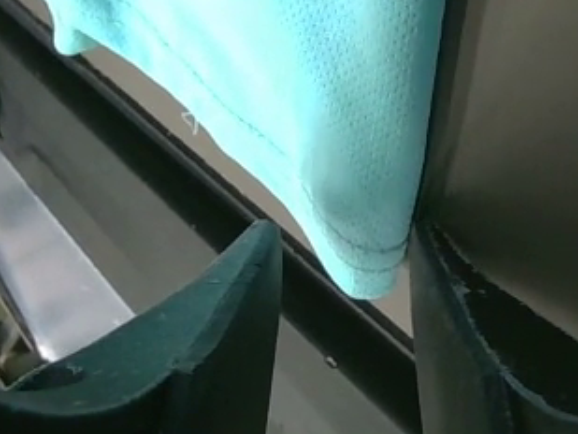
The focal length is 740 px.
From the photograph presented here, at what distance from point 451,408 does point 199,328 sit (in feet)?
0.106

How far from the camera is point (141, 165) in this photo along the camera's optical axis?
285 millimetres

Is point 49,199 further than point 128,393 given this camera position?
Yes

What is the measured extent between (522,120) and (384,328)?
0.099 metres

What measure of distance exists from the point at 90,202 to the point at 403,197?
25.2cm

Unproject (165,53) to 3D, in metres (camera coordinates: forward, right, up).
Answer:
(0.185, -0.031, 0.041)

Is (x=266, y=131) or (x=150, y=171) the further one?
(x=150, y=171)

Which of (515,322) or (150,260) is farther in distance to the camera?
(150,260)

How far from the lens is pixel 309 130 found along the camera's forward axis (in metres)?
0.140

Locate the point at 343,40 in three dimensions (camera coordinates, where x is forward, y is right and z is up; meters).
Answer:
(0.121, 0.009, 0.030)

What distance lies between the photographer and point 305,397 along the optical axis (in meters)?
0.252

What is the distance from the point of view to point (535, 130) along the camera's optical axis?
0.110 m

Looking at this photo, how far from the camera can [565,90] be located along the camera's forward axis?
102 mm

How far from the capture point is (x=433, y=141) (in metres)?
0.132

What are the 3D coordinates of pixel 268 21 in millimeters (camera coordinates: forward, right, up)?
(137, -4, 37)

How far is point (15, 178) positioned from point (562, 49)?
450mm

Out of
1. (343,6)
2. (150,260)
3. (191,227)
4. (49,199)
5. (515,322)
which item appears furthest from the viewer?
(49,199)

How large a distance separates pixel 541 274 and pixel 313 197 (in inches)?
1.88

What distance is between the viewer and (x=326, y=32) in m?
0.123

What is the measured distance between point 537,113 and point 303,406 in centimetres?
17.2

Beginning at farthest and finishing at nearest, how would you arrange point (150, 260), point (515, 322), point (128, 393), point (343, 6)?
point (150, 260) > point (343, 6) > point (515, 322) > point (128, 393)

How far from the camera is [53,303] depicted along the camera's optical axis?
2.086 feet

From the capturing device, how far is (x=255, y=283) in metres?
0.111
